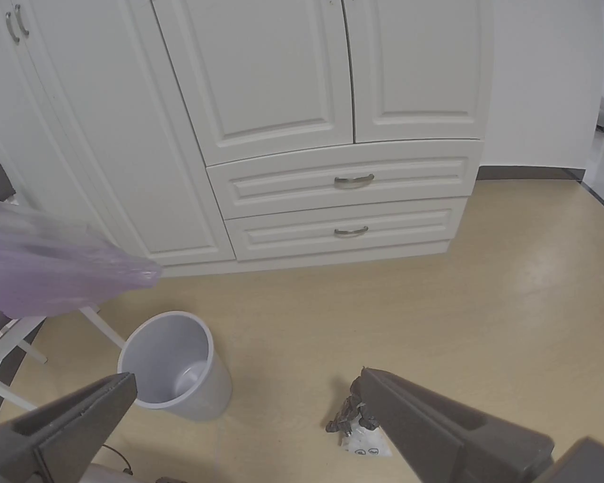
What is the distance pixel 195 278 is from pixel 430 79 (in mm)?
1005

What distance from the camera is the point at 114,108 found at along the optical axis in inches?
18.54

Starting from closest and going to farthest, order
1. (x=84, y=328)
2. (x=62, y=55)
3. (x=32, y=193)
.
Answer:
(x=62, y=55)
(x=32, y=193)
(x=84, y=328)

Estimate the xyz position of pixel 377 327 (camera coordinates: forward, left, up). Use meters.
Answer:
(0.716, -0.233, -0.252)

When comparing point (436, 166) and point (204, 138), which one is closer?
point (204, 138)

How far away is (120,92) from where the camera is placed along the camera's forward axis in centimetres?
44.9

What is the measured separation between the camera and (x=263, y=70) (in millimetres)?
487

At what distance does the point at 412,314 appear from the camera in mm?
740

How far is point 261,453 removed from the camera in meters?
0.458

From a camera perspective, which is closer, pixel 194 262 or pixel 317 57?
pixel 317 57

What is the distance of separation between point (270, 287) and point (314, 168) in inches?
17.30

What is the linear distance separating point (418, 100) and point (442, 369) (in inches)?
27.12

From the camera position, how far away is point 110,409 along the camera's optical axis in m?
0.053

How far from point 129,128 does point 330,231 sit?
0.671m

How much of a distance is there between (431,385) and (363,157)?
0.619 m

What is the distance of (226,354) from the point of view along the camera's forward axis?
66.4cm

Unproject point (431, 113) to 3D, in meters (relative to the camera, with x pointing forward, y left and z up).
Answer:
(0.581, -0.345, 0.325)

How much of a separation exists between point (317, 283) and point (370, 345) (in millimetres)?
279

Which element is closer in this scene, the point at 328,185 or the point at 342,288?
the point at 328,185

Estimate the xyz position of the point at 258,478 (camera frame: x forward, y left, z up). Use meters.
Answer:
(0.412, 0.066, -0.540)

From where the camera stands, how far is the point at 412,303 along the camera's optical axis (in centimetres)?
77.1

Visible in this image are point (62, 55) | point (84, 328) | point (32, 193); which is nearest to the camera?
point (62, 55)

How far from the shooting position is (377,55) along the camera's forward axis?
1.600 ft
